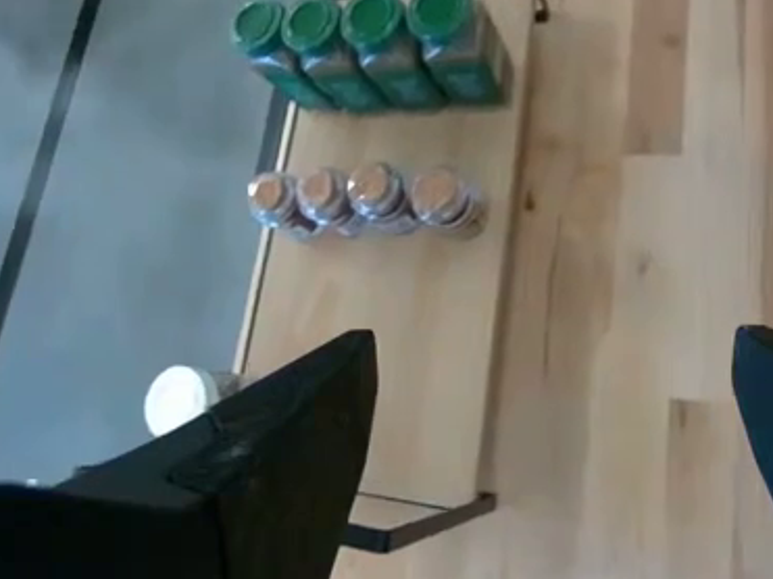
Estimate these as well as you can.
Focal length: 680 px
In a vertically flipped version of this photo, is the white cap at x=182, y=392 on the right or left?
left
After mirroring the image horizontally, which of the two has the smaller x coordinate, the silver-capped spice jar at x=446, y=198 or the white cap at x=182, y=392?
the silver-capped spice jar
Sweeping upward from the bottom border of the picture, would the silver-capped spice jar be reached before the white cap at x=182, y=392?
no
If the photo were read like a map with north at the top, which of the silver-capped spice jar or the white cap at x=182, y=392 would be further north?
the silver-capped spice jar
